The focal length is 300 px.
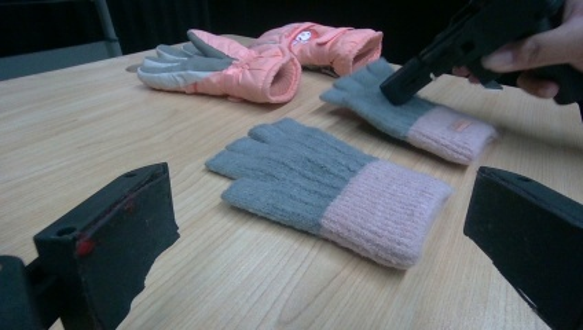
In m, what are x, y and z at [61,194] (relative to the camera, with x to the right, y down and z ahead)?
(-0.154, 0.020, 0.198)

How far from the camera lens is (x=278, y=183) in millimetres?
195

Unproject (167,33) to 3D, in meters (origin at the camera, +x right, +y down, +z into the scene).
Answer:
(-0.605, -0.640, 1.443)

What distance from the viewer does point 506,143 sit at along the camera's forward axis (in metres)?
0.27

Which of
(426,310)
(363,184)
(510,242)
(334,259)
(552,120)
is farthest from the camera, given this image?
(552,120)

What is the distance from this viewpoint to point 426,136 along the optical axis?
0.24m

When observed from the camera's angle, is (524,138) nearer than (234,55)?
Yes

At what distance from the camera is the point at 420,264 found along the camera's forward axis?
158 millimetres

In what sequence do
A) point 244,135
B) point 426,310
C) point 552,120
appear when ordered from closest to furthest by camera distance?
point 426,310 → point 244,135 → point 552,120

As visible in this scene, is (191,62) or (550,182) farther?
(191,62)

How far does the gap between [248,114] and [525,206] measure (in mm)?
265

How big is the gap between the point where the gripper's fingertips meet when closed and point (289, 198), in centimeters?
7.1

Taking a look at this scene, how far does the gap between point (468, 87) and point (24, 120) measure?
0.51 metres

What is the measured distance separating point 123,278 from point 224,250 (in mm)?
96

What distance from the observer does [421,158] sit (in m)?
0.24

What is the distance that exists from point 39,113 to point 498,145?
0.45 metres

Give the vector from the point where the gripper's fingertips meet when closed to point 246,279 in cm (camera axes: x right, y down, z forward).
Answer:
(-3.2, 5.0, 3.5)

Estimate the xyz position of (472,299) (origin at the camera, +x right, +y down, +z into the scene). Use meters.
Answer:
(0.086, 0.064, 0.141)

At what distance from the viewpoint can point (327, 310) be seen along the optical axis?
0.14 m

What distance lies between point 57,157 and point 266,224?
0.18m

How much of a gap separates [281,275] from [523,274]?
104mm

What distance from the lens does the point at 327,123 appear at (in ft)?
0.97

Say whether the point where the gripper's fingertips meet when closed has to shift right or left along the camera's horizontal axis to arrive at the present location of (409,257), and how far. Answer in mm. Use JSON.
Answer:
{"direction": "right", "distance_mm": 47}

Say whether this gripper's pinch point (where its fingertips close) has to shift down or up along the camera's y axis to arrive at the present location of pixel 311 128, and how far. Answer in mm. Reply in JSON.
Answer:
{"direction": "up", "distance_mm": 39}

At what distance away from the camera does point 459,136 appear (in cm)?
23.4

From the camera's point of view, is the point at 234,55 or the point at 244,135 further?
the point at 234,55

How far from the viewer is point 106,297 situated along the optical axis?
0.06 meters
